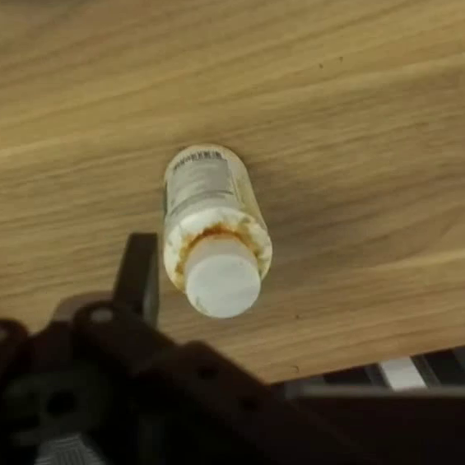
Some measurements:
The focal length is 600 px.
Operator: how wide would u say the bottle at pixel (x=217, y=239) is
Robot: 3.9 cm.
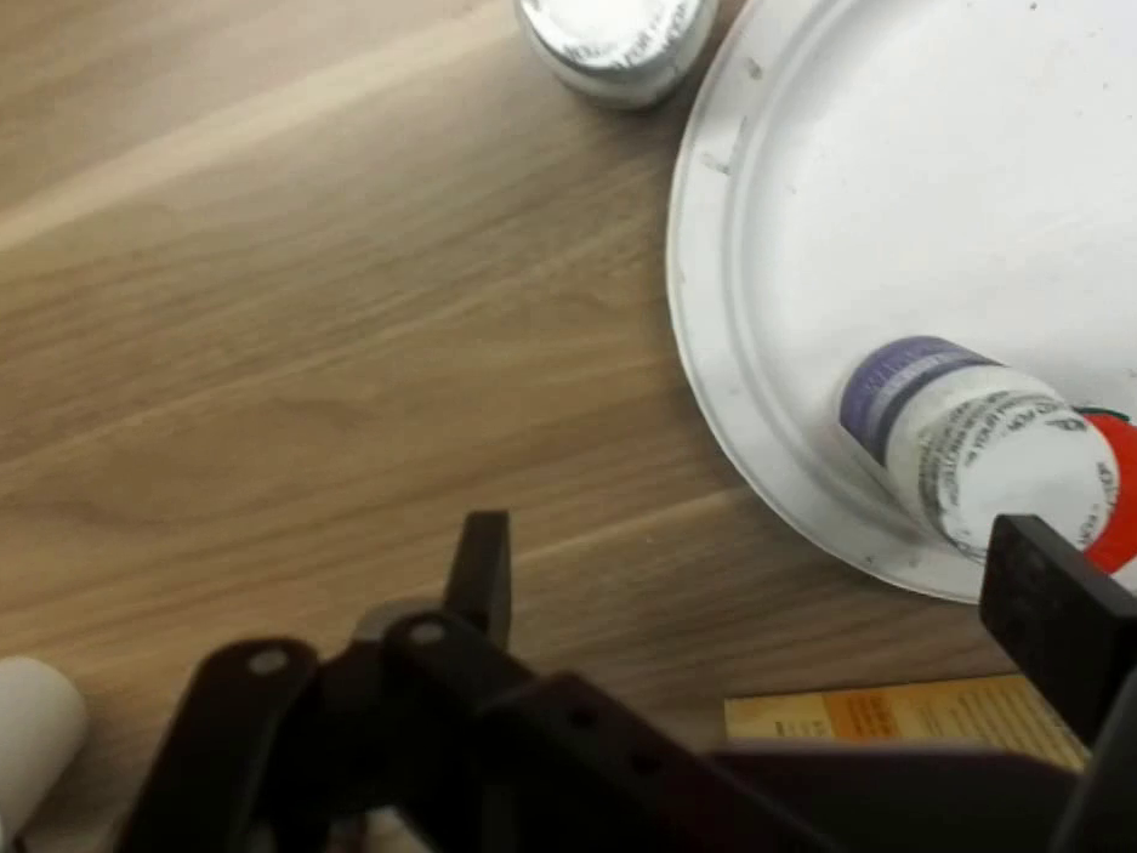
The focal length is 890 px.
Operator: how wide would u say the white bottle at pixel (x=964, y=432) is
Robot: 4.2 cm.
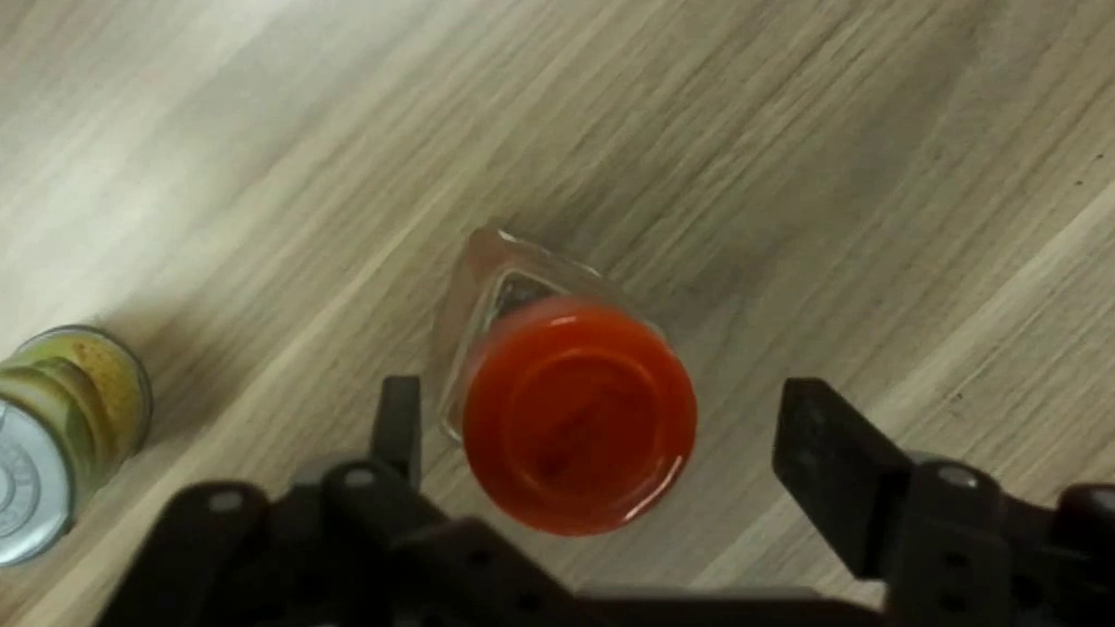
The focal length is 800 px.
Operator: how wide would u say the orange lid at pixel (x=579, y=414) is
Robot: 4.3 cm.
